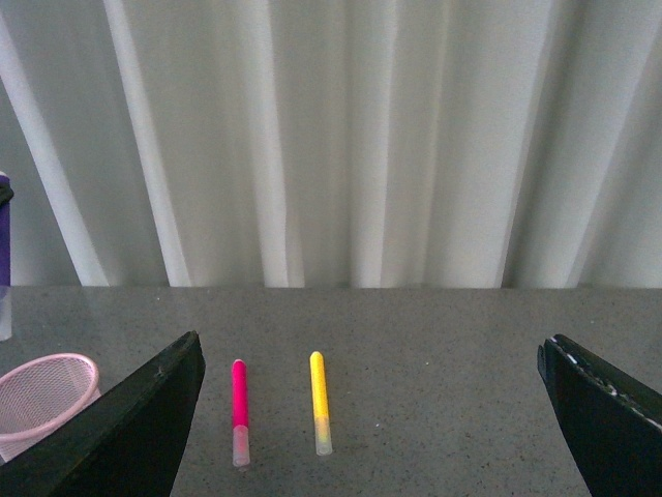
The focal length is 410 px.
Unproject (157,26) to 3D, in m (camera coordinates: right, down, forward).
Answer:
(-0.203, -0.266, 0.477)

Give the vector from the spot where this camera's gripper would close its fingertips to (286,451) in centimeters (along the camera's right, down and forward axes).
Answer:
(-5.2, 17.2, 30.1)

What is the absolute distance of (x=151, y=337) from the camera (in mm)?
558

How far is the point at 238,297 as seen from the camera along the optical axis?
642 mm

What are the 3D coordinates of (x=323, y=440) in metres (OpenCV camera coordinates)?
(-0.008, 0.186, 0.408)

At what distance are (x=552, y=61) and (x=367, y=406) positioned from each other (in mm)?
471

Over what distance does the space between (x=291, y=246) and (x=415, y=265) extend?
8.34 inches

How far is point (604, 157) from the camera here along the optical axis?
0.53m

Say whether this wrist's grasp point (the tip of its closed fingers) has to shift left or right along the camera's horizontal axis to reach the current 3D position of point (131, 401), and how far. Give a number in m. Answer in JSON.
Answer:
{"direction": "left", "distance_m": 0.044}

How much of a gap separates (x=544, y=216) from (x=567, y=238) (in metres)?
0.04

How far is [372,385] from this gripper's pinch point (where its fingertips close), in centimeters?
40.0

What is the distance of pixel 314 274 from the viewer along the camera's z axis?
688 millimetres

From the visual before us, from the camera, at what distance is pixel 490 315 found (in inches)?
23.33

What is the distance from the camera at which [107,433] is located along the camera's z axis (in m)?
0.07

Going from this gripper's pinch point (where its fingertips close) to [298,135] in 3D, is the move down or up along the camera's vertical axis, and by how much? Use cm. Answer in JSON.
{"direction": "up", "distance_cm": 18.1}

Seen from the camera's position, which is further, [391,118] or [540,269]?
[540,269]

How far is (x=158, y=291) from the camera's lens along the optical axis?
2.161 ft

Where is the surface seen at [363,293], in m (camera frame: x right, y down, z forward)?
(0.050, 0.063, 0.647)

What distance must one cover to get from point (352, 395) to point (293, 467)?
0.348 feet

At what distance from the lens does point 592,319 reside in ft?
1.91

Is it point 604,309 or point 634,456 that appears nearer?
point 634,456

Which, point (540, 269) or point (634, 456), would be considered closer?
point (634, 456)

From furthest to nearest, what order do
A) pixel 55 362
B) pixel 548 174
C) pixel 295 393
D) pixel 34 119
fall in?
pixel 548 174 → pixel 34 119 → pixel 295 393 → pixel 55 362

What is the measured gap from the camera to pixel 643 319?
579mm

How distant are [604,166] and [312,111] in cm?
39.2

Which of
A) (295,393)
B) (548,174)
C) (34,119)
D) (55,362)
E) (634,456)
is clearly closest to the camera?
(634,456)

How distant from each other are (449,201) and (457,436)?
1.112ft
